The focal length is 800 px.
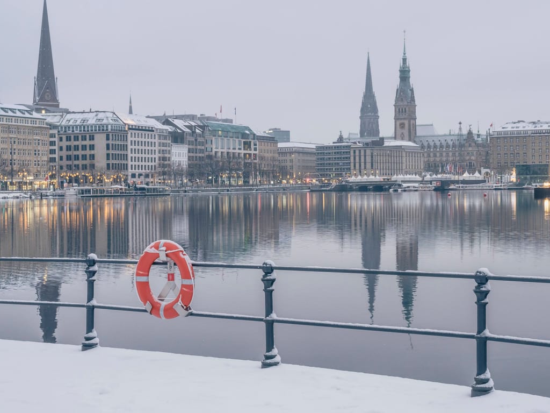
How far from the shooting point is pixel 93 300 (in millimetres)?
10476

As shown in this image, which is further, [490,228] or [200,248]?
[490,228]

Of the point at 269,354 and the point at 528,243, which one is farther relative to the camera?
the point at 528,243

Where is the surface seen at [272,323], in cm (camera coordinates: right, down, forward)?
(-3, 139, 948)

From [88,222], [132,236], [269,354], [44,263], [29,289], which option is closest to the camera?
[269,354]

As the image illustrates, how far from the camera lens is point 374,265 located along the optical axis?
104 feet

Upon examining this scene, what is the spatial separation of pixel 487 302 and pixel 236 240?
36999 millimetres

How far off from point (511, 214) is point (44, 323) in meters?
58.0

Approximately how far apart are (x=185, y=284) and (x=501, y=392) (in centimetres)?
373

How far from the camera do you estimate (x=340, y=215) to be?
243ft

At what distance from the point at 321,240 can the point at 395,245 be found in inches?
208

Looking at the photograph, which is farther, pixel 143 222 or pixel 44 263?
pixel 143 222

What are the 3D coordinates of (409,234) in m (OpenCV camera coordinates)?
(8.19, 1.69, 48.43)

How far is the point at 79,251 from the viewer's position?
3941 centimetres

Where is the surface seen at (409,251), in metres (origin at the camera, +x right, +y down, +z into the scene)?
(6.33, 2.12, 37.41)

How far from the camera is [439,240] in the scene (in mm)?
43636

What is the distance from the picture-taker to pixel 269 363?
9732 mm

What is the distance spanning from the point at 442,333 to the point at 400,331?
54 centimetres

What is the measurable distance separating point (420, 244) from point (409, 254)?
17.7ft

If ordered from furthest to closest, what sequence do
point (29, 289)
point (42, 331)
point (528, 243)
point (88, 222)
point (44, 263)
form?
point (88, 222) → point (528, 243) → point (44, 263) → point (29, 289) → point (42, 331)

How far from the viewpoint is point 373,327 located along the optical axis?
8.53 meters

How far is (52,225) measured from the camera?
200ft

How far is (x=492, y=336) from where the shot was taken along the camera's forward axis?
8.23 m
